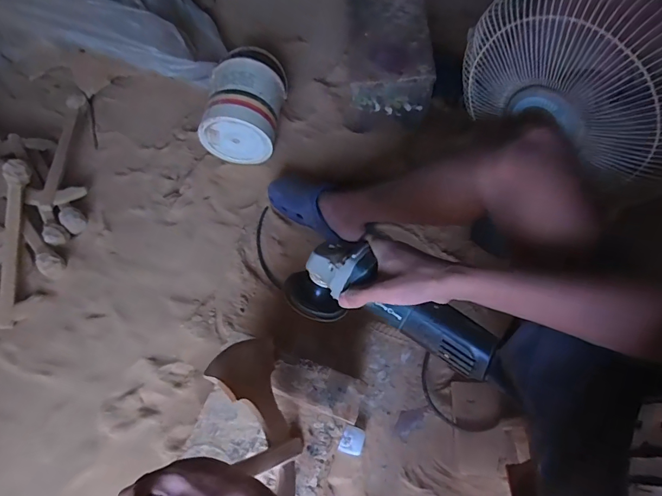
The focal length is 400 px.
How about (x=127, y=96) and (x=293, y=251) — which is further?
(x=127, y=96)

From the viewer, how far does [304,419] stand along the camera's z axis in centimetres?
59.4

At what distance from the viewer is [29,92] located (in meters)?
1.167

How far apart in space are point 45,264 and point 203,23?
0.789 metres

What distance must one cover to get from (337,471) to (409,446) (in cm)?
13.2

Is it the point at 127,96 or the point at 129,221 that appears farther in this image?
the point at 127,96

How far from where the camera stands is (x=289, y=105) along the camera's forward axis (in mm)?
1143

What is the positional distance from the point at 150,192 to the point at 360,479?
80.1 cm

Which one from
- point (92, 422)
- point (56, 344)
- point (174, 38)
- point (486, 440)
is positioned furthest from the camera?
point (174, 38)

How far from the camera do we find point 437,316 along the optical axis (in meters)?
0.481

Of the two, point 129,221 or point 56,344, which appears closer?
point 56,344

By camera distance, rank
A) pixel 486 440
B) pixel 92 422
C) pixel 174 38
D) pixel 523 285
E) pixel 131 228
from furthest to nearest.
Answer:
pixel 174 38 → pixel 131 228 → pixel 92 422 → pixel 486 440 → pixel 523 285

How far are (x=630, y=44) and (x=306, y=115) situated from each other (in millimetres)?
796

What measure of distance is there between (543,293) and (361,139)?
2.390 ft

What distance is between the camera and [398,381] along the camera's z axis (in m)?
0.769

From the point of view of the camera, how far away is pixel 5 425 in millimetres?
777

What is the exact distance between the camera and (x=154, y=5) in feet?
3.555

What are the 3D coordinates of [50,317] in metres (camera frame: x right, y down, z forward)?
(-0.608, 0.151, 0.873)

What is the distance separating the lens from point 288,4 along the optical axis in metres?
1.206

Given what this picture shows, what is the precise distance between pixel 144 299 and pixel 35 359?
0.241 m

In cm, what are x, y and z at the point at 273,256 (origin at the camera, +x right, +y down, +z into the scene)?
(-12.9, 2.0, 90.9)

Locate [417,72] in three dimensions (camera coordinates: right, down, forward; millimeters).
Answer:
(196, -399, 915)

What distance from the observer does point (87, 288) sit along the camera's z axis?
0.894 metres
